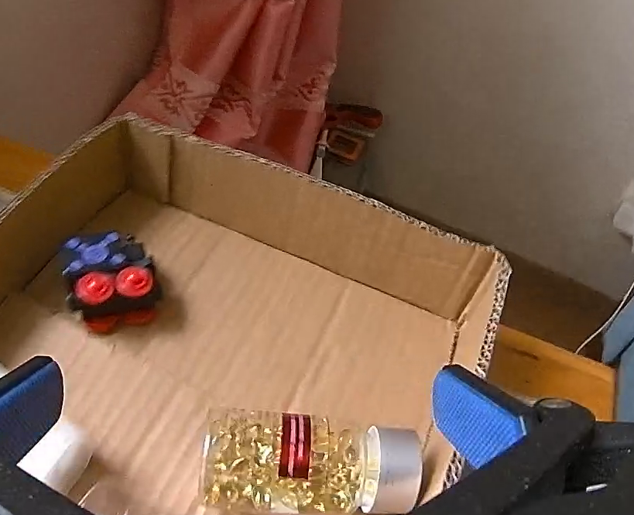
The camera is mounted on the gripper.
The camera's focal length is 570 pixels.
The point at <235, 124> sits 76 cm from the camera.
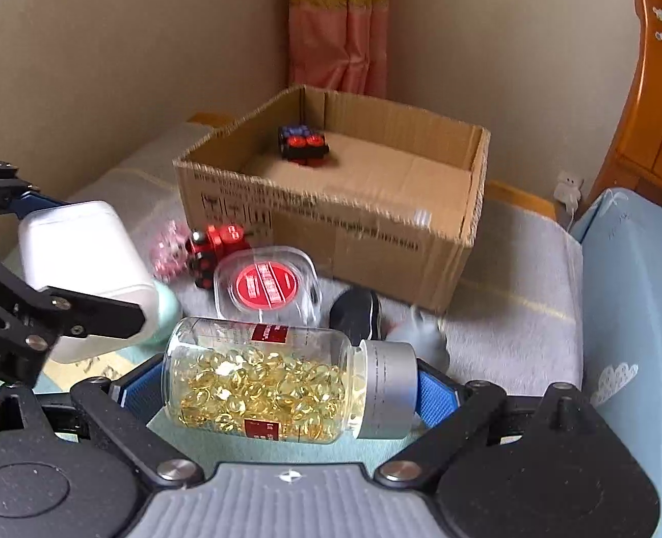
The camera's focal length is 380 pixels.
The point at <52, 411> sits 7 cm from the camera.
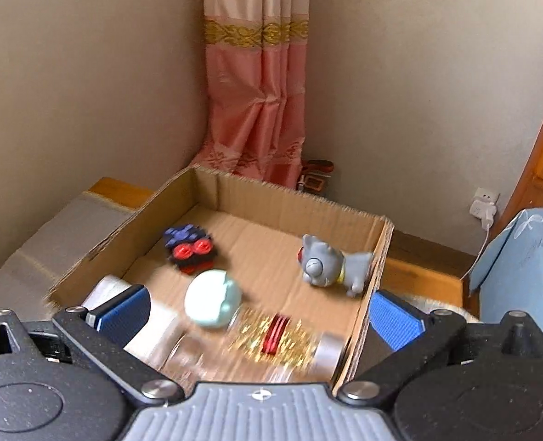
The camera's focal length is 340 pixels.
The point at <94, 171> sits 57 cm from the camera.
